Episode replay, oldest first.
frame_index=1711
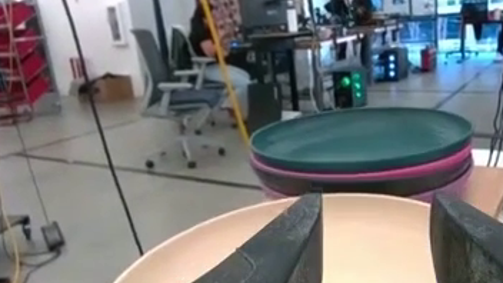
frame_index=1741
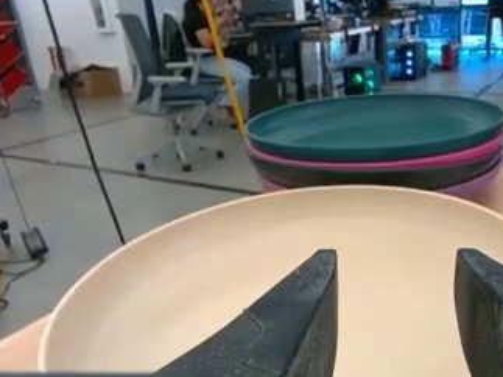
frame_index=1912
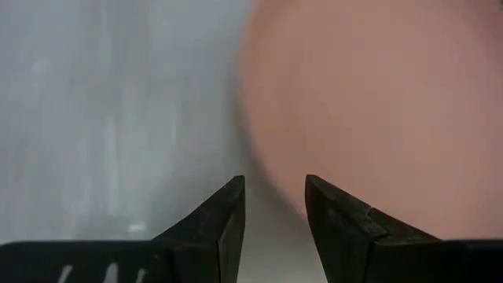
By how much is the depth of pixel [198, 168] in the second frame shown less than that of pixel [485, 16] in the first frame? 4.0 ft.
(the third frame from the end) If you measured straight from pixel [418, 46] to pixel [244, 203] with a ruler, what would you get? 11.6 ft.
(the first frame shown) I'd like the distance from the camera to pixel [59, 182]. 13.1 ft.
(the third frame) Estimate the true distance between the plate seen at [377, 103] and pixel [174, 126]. 0.4 ft.
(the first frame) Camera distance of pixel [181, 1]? 19.0 ft.
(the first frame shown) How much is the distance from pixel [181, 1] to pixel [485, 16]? 12.0 ft.
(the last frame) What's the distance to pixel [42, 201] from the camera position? 0.4 ft.
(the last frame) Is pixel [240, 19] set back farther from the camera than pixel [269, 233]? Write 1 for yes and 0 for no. 1
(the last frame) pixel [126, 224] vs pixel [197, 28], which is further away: Pixel [197, 28].
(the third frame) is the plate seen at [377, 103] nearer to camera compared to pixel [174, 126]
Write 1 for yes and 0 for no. 0
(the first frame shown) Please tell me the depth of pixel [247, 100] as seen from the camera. 14.8 ft.
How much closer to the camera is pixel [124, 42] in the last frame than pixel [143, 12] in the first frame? 19.7 ft.
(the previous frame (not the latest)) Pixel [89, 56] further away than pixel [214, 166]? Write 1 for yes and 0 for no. 1
